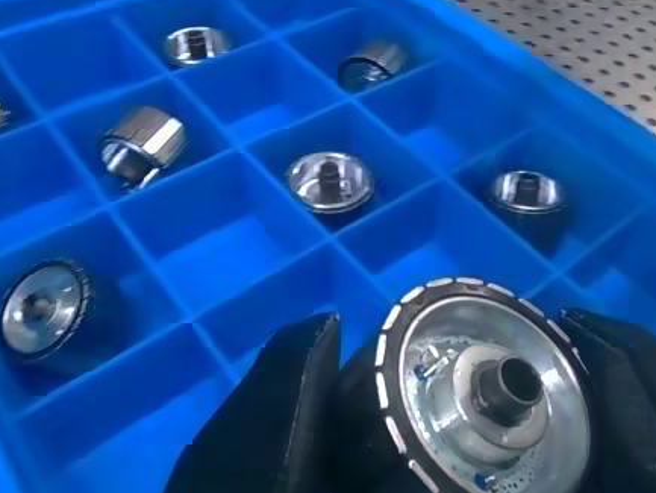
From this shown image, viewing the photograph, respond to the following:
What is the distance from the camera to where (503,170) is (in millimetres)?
236

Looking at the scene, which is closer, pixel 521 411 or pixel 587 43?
pixel 521 411

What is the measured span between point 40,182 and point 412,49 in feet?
0.542

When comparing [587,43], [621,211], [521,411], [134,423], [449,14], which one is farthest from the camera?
[587,43]

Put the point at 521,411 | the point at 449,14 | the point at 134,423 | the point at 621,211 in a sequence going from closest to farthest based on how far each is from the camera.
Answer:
the point at 521,411 < the point at 134,423 < the point at 621,211 < the point at 449,14

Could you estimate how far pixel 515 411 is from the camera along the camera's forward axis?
74 mm

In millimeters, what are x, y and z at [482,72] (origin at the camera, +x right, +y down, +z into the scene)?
(64, -72, 246)

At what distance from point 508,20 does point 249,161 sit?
0.234 metres

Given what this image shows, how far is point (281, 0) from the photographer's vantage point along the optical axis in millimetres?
316

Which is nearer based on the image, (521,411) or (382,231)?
(521,411)

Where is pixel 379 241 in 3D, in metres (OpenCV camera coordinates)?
(0.019, -0.001, 0.215)

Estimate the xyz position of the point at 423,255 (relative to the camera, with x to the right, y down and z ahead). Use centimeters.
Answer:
(3.7, 0.4, 22.9)

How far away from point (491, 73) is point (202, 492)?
0.218 meters

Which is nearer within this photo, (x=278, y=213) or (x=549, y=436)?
(x=549, y=436)

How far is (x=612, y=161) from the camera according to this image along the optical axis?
0.686 feet

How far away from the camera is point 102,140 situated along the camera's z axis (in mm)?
240

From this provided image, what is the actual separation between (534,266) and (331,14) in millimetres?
180

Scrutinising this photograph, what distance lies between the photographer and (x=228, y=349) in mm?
193

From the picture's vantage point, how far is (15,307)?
194 millimetres

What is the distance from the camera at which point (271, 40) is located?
273 mm

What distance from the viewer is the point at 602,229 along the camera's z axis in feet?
0.728

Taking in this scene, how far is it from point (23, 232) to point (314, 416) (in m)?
0.197

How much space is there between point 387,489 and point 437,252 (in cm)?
16.0
